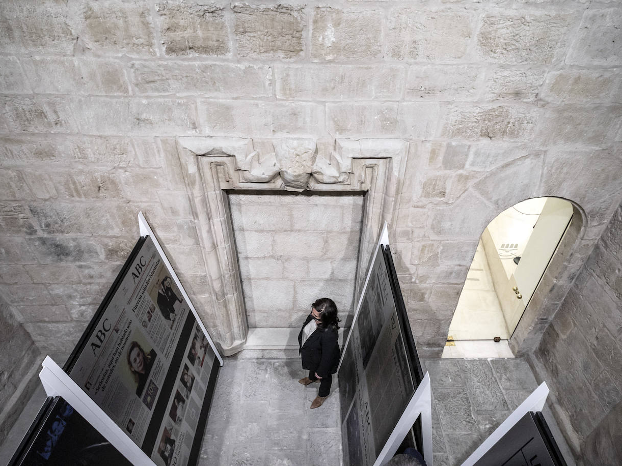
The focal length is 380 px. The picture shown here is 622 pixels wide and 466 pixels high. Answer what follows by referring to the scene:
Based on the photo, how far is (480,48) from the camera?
2191mm

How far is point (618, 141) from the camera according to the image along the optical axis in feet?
8.35

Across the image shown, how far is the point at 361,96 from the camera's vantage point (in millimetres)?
2364

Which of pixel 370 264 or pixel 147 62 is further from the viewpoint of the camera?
pixel 370 264

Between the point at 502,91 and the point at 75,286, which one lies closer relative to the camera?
the point at 502,91

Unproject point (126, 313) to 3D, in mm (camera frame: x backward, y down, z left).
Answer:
(-2523, 528, 1212)

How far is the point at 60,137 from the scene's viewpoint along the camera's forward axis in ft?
8.31

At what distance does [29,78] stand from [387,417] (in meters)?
2.96

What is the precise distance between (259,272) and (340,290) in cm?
83

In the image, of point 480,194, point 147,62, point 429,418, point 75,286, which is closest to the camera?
point 429,418

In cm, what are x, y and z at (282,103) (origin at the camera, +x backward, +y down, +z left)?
(-239, -83, 17)

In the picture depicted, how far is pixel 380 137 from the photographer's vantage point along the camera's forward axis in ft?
8.31

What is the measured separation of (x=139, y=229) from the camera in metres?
2.99

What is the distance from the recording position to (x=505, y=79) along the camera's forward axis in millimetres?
2309

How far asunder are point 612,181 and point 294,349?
3286 mm

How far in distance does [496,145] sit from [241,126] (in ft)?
5.77

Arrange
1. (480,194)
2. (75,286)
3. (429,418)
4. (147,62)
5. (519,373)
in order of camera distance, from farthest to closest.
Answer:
(519,373), (75,286), (480,194), (147,62), (429,418)

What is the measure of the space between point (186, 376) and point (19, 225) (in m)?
1.77

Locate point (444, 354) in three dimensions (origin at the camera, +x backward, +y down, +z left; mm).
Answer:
(-4226, 1386, -1526)

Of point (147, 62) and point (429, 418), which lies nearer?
point (429, 418)

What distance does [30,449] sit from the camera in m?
1.57

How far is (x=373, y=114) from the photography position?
2.43 metres

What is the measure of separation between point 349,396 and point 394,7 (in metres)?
3.00
